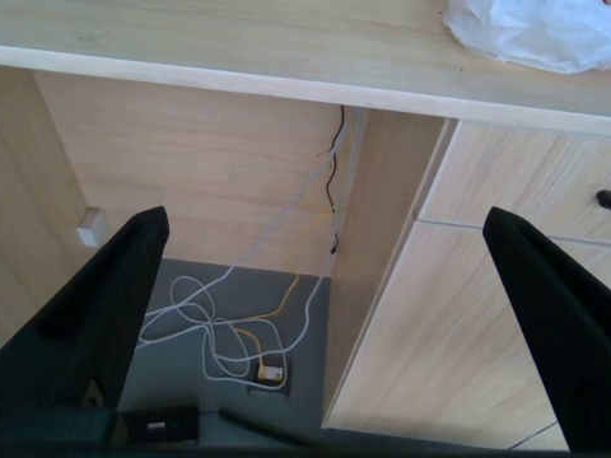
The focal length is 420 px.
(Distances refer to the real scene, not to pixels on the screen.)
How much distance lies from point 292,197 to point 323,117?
0.26 meters

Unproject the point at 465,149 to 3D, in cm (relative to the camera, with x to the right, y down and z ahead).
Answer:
(14.8, -7.3, 40.0)

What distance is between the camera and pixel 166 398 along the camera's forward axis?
43.99 inches

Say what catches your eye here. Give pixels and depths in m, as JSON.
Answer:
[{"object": "cabinet", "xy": [530, 190], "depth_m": 0.428}]

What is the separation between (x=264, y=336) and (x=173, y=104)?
2.197 ft

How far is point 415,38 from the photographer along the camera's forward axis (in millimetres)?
436

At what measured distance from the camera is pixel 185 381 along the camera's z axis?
114.8cm

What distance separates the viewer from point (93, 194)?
1.18 metres

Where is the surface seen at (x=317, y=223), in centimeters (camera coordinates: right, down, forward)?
(3.4, -1.4, 117.1)

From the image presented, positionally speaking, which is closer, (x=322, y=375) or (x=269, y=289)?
(x=322, y=375)

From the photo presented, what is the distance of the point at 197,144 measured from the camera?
1.02 metres

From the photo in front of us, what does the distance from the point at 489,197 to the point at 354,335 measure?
391 millimetres

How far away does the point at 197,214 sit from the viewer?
1209 millimetres

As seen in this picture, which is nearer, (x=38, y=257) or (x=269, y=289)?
(x=38, y=257)

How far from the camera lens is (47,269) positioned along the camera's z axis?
3.501ft

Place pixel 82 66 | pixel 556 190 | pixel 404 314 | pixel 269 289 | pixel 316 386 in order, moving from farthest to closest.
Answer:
pixel 269 289, pixel 316 386, pixel 404 314, pixel 556 190, pixel 82 66

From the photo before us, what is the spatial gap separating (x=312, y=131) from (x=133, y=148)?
0.45 metres

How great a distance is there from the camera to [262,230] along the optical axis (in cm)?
123.7
